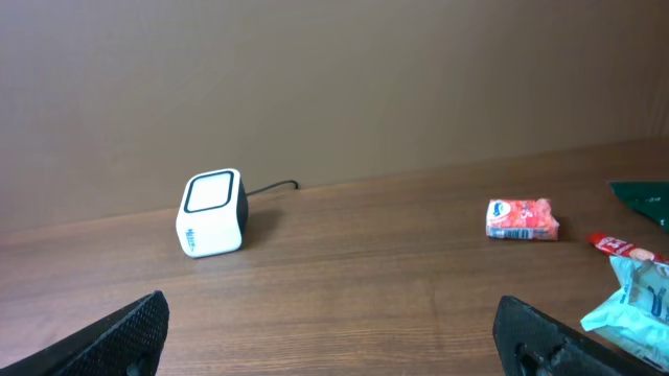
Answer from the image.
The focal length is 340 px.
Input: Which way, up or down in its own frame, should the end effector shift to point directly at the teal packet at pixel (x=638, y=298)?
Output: down
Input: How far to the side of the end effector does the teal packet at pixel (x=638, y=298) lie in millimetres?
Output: right: 246 mm
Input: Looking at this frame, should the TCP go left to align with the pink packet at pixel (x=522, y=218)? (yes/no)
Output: no
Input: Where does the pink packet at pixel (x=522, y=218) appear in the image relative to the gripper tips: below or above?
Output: above
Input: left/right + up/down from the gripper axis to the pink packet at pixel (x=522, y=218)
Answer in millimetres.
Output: right: 219 mm; down: 125 mm
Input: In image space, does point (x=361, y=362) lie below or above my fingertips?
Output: below
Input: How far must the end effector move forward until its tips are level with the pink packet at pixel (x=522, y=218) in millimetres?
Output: about 269 mm
